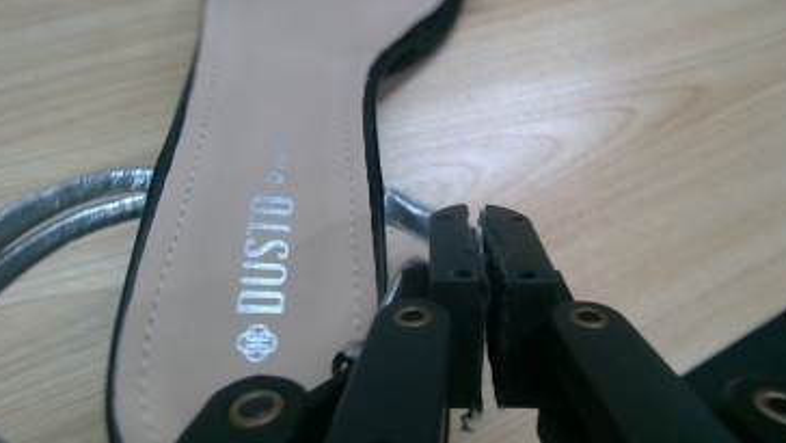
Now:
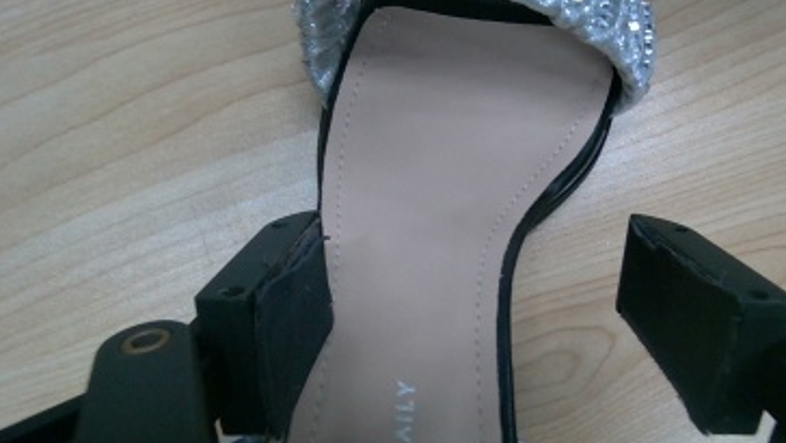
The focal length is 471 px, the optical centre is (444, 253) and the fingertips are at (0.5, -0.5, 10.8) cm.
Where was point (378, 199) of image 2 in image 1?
[257, 24]
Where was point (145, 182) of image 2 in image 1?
[21, 22]
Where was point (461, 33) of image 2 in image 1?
out of view
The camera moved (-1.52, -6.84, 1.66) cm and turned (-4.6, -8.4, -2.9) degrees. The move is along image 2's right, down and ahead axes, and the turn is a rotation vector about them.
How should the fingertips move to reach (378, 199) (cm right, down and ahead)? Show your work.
In image 1: (257, 24)
Lens distortion: small
With the camera's turn undone = (257, 24) rotated by (4.6, 8.4, 2.9) degrees = (339, -21)
Disparity in y = -21 - 199 = -220 px
Pixels from centre = -21 - 253 = -274 px
Depth = (focal length × move down - pixels from centre × move ahead) / disparity = (471 × (-6.84) - (-274) × 1.66) / (-220) = (-3221.64 - (-454.84)) / (-220) = -2766.8 / (-220) = 12.6 cm
Right of the camera = (x - centre x) × depth / focal length = (378 - 444) × 12.6 / 471 = -1.8 cm
Down from the camera = (y - centre y) × depth / focal length = (199 - 253) × 12.6 / 471 = -1.4 cm
From the fingertips = (right, down, depth) - fingertips = (-1.8, -1.4, 12.6) - (0.5, -0.5, 10.8) = (-2.3, -0.9, 1.8) cm
Between the fingers? no
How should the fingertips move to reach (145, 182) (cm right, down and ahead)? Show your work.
In image 1: (21, 22)
Lens distortion: small
With the camera's turn undone = (21, 22) rotated by (4.6, 8.4, 2.9) degrees = (129, -17)
Disparity in y = -17 - 182 = -199 px
Pixels from centre = -17 - 253 = -270 px
Depth = (focal length × move down - pixels from centre × move ahead) / disparity = (471 × (-6.84) - (-270) × 1.66) / (-199) = (-3221.64 - (-448.2)) / (-199) = -2773.44 / (-199) = 13.9 cm
Right of the camera = (x - centre x) × depth / focal length = (145 - 444) × 13.9 / 471 = -8.8 cm
Down from the camera = (y - centre y) × depth / focal length = (182 - 253) × 13.9 / 471 = -2.1 cm
From the fingertips = (right, down, depth) - fingertips = (-8.8, -2.1, 13.9) - (0.5, -0.5, 10.8) = (-9.3, -1.6, 3.1) cm
Between the fingers? no
